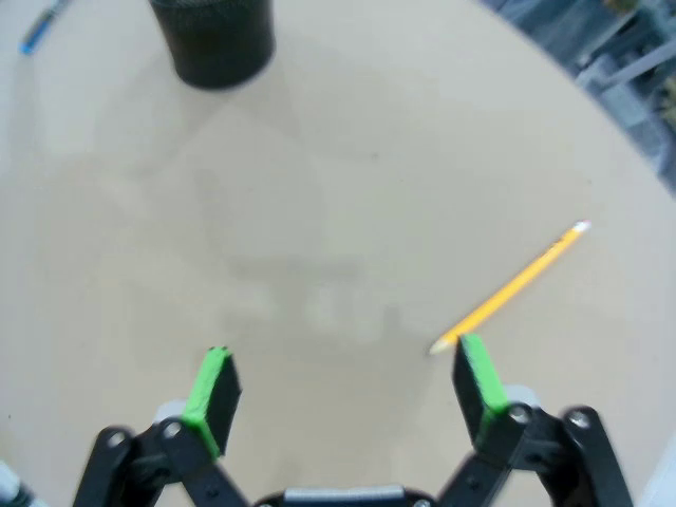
The range from the camera to pixel [501, 173] is 0.276 metres.
The direct distance between pixel [501, 173] and pixel [617, 427] works out to 0.272 metres.
The real-world distance between pixel [35, 237] and pixel [125, 131] is approximately 0.105 metres.
In camera coordinates, pixel [264, 63] has a depth of 0.253 metres.
Between pixel [617, 427] and pixel [125, 131], the one closer to the camera is pixel [125, 131].
The scene depth at pixel [394, 207] is 0.261 metres.
